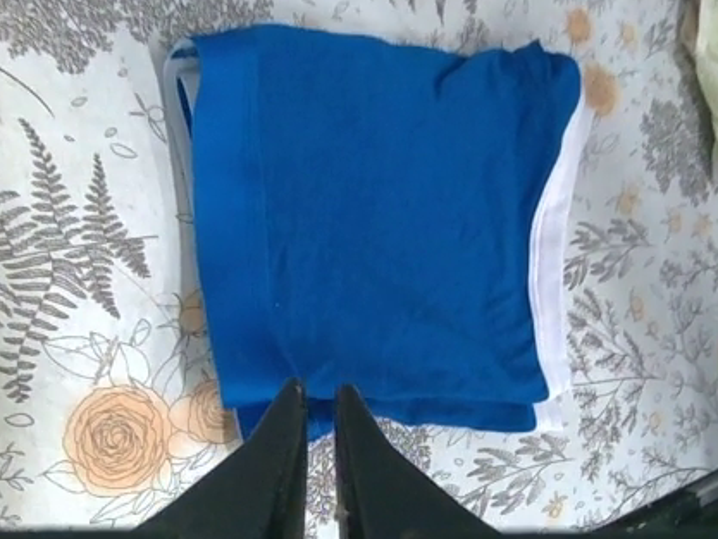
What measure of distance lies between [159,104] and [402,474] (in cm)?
23.0

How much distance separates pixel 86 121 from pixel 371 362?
0.148 meters

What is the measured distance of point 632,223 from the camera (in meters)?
0.446

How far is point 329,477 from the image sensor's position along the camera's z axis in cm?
31.4

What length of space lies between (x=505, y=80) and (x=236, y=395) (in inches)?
8.37

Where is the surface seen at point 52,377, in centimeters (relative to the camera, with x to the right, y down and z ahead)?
(-10.9, 3.9, 25.7)

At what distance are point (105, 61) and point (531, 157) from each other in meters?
0.210

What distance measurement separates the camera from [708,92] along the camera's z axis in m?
0.480

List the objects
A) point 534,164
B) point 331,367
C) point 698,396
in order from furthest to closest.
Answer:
1. point 698,396
2. point 534,164
3. point 331,367

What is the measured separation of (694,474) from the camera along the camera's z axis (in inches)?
17.90

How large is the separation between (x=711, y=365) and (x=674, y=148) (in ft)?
0.460

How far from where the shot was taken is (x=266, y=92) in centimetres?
29.9

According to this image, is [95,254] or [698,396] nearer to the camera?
[95,254]

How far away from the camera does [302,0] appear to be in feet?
1.092

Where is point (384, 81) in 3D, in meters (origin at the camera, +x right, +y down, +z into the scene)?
(0.011, -0.084, 0.337)

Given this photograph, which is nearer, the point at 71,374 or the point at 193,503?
the point at 193,503

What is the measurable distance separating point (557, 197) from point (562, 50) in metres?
0.094

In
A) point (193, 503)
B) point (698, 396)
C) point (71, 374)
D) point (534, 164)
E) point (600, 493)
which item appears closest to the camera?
point (193, 503)

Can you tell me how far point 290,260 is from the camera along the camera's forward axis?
30.1 centimetres

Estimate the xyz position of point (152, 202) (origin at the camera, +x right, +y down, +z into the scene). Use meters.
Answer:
(-0.080, -0.026, 0.285)

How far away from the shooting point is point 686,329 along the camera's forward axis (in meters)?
0.465

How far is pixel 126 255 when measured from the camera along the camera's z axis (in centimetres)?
27.7
